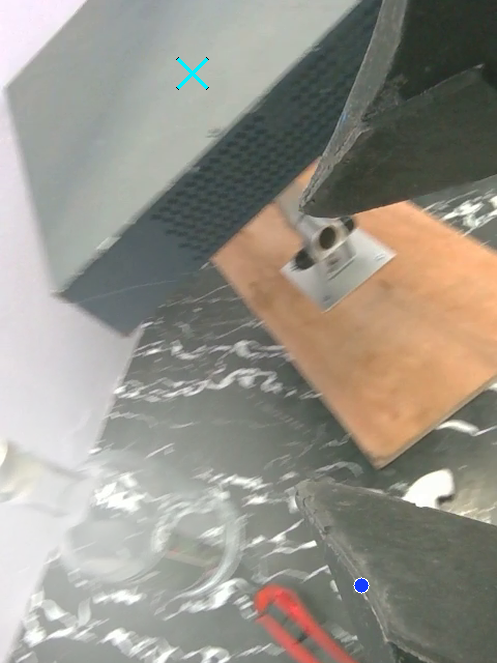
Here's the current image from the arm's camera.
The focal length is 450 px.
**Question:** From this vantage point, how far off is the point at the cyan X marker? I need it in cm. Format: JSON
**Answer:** {"answer_cm": 23.3}

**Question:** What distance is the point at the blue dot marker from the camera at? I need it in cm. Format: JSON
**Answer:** {"answer_cm": 8.7}

